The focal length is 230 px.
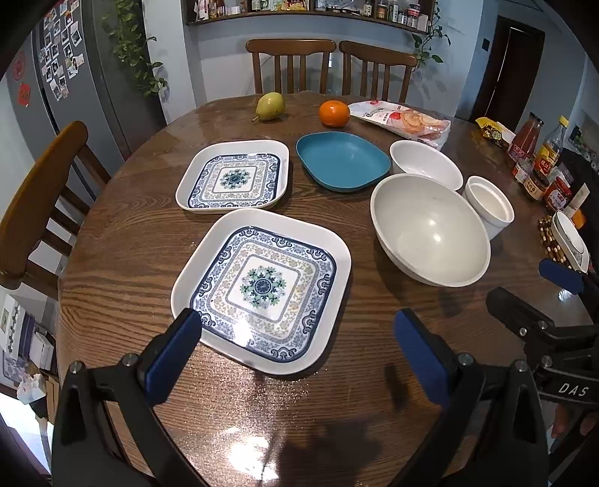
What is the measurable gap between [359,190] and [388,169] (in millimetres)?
51

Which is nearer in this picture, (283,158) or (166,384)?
(166,384)

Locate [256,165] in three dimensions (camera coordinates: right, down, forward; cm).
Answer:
(-6.5, -11.6, 31.5)

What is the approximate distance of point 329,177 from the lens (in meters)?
0.306

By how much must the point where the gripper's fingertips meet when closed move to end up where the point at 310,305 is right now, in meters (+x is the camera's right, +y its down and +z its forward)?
(0.009, 0.020, 0.072)

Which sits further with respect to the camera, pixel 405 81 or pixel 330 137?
pixel 405 81

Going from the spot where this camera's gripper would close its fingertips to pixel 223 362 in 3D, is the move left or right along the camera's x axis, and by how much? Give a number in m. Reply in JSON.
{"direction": "left", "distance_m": 0.066}

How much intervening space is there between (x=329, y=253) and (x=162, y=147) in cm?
39.4

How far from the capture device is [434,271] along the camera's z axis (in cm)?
22.2

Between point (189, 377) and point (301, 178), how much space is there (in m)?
0.272

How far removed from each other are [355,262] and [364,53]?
1.171m

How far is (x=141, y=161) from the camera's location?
34.8cm

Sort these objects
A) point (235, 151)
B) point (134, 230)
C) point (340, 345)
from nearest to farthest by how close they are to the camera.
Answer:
point (340, 345) → point (134, 230) → point (235, 151)

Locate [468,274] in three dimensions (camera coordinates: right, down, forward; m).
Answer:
(0.159, 0.028, 0.175)

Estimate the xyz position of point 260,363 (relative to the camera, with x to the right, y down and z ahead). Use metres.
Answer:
(-0.033, 0.095, 0.166)

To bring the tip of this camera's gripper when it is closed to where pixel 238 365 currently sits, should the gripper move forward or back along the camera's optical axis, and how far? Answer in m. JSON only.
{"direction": "forward", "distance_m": 0.040}

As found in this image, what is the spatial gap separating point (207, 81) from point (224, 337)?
4.836 feet

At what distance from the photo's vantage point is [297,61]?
2.941 ft

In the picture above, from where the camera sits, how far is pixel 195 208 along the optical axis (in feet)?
0.878

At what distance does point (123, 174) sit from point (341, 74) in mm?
1245

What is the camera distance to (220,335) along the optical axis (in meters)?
0.182

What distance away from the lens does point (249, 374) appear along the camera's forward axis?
0.167m

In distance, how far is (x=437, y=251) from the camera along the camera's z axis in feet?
0.768

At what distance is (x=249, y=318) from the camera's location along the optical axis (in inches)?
7.61

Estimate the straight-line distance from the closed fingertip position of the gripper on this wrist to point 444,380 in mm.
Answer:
89

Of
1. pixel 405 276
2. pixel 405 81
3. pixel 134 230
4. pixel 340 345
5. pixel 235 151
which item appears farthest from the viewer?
pixel 405 81

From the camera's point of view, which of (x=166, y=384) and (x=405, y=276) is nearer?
(x=166, y=384)
